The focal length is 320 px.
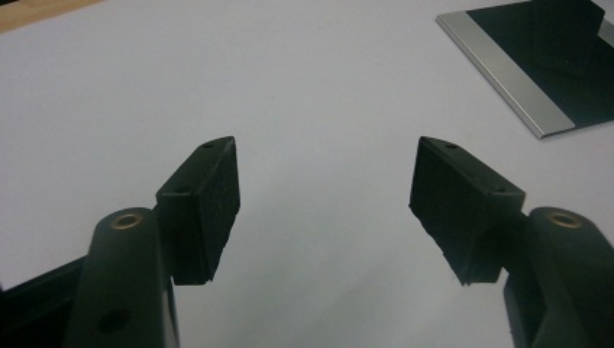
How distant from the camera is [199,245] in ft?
0.251

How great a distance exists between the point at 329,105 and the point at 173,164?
124 mm

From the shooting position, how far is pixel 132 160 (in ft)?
0.698

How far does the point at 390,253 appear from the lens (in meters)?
0.183

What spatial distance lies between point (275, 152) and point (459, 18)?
0.255 metres

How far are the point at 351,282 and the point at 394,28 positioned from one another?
0.839ft

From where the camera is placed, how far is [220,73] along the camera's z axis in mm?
265

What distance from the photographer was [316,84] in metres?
0.261

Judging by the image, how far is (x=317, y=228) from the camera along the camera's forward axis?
0.624 ft

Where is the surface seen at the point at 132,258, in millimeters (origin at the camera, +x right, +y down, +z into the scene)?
(-34, 16, 61)

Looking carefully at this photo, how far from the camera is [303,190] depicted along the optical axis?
0.204 m

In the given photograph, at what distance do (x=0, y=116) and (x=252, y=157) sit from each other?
0.191 metres

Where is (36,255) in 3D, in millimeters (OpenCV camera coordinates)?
(-152, 46, 175)

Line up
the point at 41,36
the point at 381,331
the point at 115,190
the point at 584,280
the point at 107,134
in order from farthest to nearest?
the point at 41,36, the point at 107,134, the point at 115,190, the point at 381,331, the point at 584,280

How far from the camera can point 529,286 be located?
0.065m

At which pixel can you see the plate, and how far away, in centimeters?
[537,65], 27.9 centimeters

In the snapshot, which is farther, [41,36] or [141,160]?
[41,36]

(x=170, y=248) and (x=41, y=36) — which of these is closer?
(x=170, y=248)
